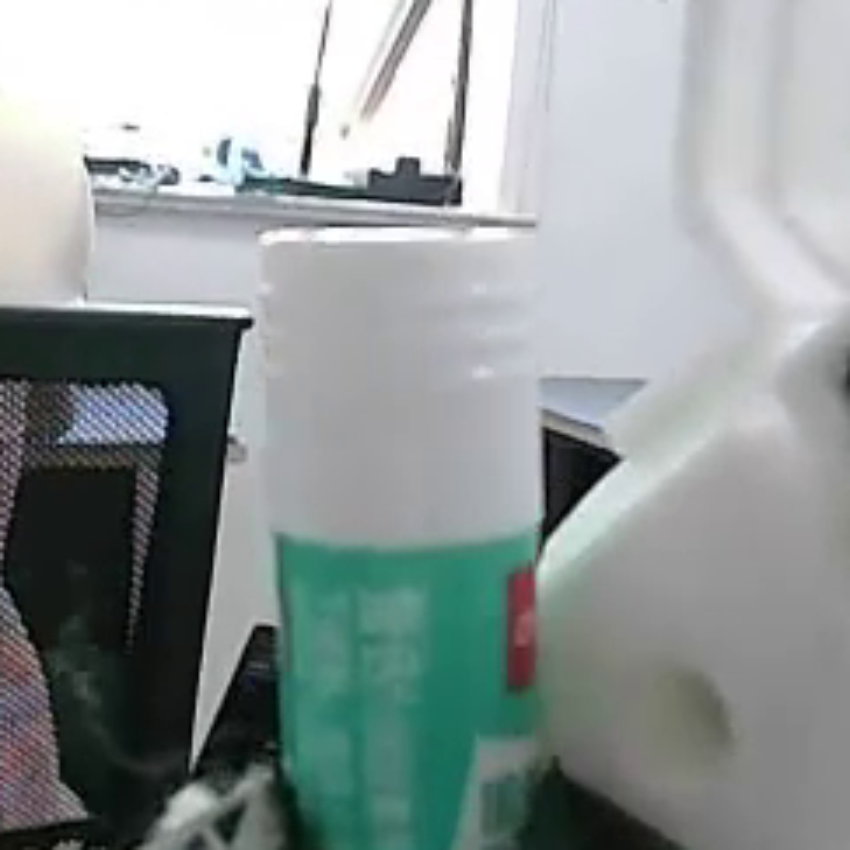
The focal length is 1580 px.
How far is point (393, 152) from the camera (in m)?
2.784
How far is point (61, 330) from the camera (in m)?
0.630
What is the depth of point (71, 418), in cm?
65.3
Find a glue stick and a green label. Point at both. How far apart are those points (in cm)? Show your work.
Glue stick: at (397, 330), depth ~ 10.9 cm
Green label: at (411, 711), depth ~ 11.5 cm
Offset in the image plane ~ 2.7 cm
Depth offset = 11.5 - 10.9 = 0.6 cm
Straight-line distance = sqrt(offset in the image plane**2 + depth offset**2) = sqrt(2.7**2 + 0.6**2) = 2.8 cm
